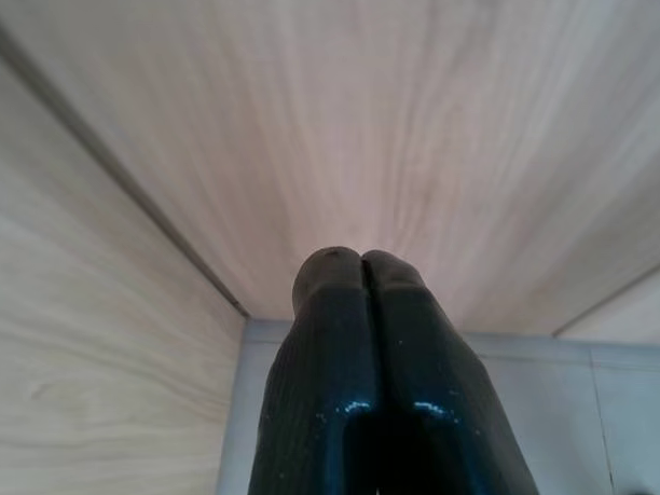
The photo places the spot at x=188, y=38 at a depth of 0.201 metres.
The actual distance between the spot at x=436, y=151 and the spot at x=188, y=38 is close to 0.150 metres.
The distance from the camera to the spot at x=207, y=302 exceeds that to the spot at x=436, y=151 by 0.286 metres.
